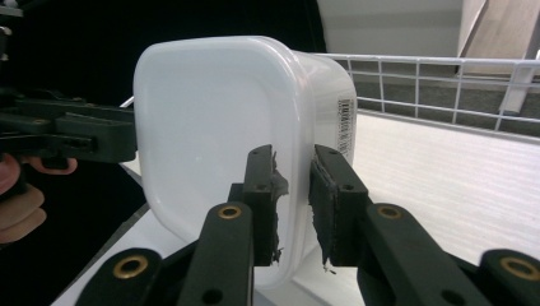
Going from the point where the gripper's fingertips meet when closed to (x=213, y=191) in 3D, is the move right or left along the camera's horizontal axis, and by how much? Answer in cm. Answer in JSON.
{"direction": "left", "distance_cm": 4.3}

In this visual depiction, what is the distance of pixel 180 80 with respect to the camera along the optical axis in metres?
0.162

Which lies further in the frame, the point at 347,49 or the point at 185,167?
the point at 347,49

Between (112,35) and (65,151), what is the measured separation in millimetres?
1052

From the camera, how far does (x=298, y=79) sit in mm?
99

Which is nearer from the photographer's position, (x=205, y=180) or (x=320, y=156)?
(x=320, y=156)

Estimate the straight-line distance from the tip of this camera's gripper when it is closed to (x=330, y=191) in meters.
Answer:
0.037

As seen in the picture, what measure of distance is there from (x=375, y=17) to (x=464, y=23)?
460mm

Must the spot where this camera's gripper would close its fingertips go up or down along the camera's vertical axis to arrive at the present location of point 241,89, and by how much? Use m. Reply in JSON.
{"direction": "up", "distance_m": 0.037}

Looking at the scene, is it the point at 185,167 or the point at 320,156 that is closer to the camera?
the point at 320,156

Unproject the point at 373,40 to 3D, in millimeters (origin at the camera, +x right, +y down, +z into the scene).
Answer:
(662, -716, 1734)

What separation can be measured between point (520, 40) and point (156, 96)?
1.997 m

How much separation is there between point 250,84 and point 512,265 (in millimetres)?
101

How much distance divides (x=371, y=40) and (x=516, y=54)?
2.409 feet

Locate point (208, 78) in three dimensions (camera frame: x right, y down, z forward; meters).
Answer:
(-0.031, -0.039, 0.142)

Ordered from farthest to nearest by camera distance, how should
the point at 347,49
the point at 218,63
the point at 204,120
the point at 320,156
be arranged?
the point at 347,49 > the point at 204,120 > the point at 218,63 > the point at 320,156

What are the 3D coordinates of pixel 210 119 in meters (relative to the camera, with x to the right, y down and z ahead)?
(-0.032, -0.019, 0.153)

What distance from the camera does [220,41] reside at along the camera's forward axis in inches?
5.03

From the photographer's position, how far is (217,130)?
0.500ft

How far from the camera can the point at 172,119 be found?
0.173 meters

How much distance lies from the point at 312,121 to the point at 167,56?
10.8 cm

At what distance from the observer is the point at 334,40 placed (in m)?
1.880

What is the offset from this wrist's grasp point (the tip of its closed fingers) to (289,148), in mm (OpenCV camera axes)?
(-1, -10, -8)

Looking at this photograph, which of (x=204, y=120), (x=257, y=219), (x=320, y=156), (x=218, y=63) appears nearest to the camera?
(x=257, y=219)

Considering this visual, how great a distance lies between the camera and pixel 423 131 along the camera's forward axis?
214 millimetres

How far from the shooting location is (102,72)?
3.350 ft

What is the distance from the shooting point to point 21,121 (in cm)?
16.8
